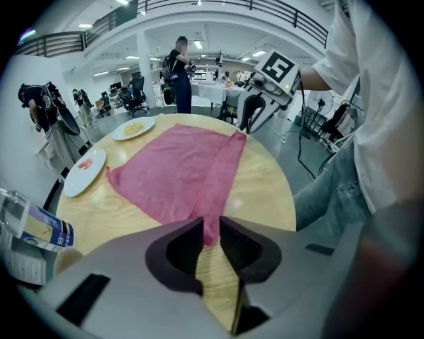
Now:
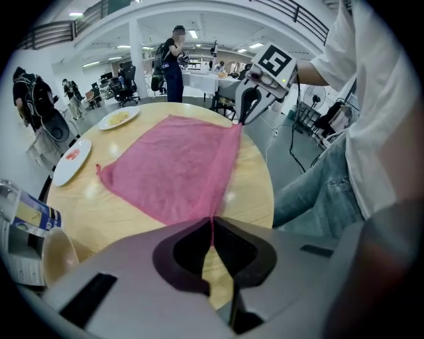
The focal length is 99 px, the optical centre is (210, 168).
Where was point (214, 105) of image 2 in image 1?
[222, 114]
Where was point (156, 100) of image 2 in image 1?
[165, 111]
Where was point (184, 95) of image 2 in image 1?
[192, 104]
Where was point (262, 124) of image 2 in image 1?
[269, 131]
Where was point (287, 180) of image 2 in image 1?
[297, 188]
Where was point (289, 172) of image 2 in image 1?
[299, 179]
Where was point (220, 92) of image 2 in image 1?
[228, 101]
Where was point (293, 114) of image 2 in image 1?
[300, 120]
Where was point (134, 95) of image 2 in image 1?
[143, 104]
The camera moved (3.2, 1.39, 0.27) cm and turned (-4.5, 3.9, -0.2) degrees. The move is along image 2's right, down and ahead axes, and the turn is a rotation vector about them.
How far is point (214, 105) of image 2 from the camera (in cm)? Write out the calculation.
Match in image 1: (222, 114)
Lens distortion: too large to triangulate
Estimated depth ≈ 139.0 cm
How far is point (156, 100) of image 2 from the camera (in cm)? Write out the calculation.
Match in image 1: (165, 111)
Lens distortion: too large to triangulate
Estimated depth ≈ 224.4 cm
